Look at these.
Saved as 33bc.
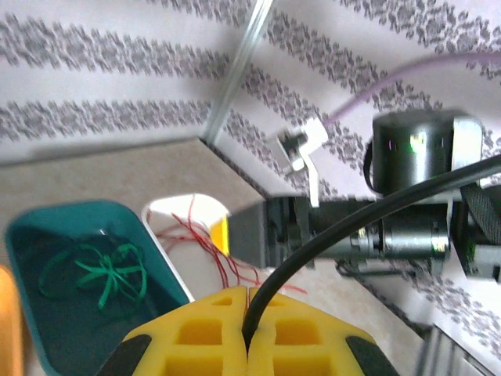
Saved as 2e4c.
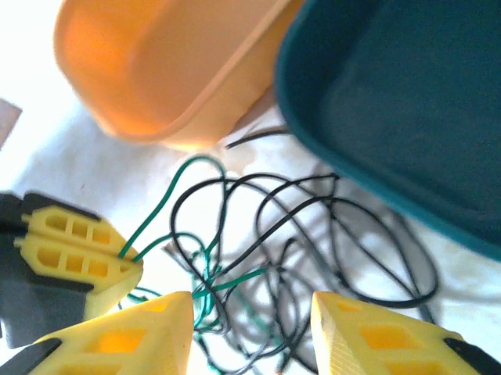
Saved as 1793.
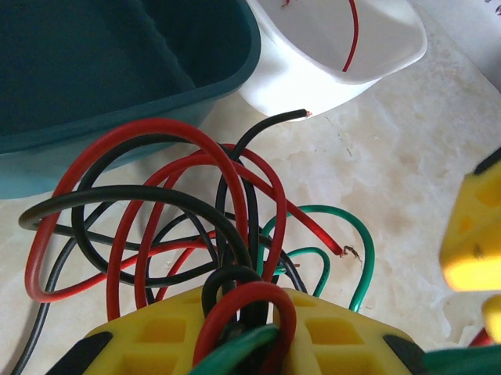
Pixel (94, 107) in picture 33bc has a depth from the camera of 23.6 inches.
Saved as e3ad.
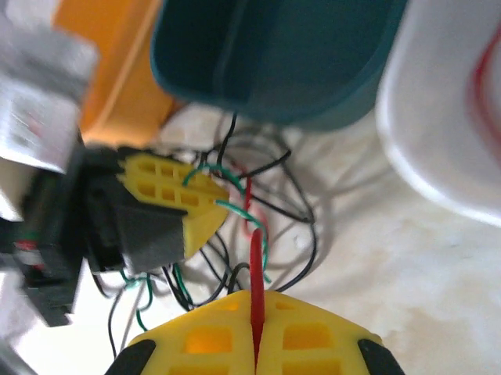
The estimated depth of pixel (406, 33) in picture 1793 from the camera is 9.5 inches.
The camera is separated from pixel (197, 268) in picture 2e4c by 9.0 inches.
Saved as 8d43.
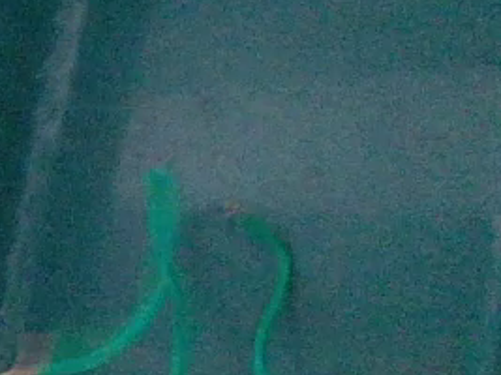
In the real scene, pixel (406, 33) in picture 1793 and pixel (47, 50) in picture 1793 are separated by 9.9 inches, point to point.
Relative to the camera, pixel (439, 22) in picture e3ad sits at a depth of 6.1 inches.
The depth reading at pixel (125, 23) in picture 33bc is 21.1 inches.
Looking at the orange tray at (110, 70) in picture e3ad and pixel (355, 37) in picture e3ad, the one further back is the orange tray at (110, 70) in picture e3ad.
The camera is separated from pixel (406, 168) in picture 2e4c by 7.2 inches.
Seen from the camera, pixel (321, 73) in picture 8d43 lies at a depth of 8.0 inches.
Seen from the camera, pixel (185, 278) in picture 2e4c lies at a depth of 9.2 inches.
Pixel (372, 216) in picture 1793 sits 8.9 inches from the camera.
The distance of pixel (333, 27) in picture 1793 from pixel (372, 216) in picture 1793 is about 7.5 inches.
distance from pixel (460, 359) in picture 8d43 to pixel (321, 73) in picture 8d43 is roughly 3.1 inches
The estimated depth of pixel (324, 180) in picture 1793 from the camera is 8.7 inches.
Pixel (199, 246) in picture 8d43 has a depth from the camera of 8.1 inches.
